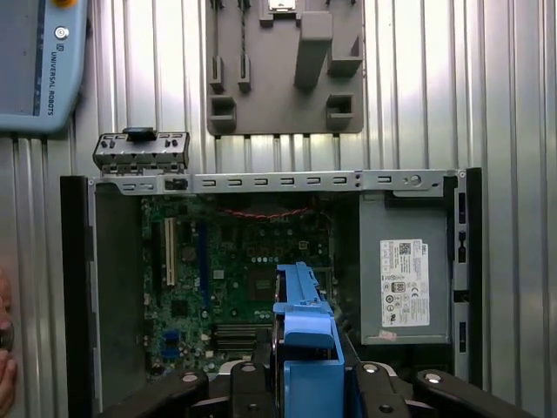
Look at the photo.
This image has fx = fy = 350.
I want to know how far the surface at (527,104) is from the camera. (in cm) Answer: Approx. 45.4 cm.
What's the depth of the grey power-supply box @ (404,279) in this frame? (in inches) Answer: Approx. 11.9 in.
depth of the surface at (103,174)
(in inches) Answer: Approx. 13.4 in.
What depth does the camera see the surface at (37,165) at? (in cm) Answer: Approx. 46.3 cm.
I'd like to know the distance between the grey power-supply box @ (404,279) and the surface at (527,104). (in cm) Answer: Approx. 33.7 cm.
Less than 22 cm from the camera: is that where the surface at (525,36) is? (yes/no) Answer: No.
